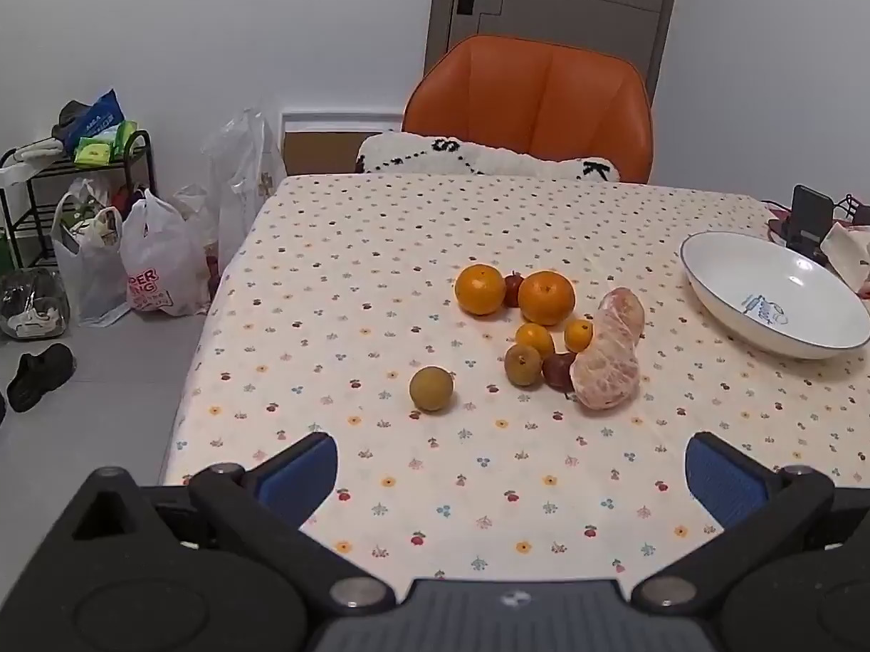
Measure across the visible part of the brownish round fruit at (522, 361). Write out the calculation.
Real size ≈ 2.9 cm
Edges: (522, 343), (524, 387)
Apparent size = √((524 − 522)² + (387 − 343)²) = 44 px
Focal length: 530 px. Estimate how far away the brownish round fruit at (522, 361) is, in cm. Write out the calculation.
Depth = focal length × real size ÷ apparent size = 530 × 2.9 ÷ 44 = 34.9 cm
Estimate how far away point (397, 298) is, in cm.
41.4
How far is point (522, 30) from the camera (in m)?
1.681
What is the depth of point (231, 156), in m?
1.434
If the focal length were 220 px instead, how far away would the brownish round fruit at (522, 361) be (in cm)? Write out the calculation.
Depth = focal length × real size ÷ apparent size = 220 × 2.9 ÷ 44 = 14.5 cm
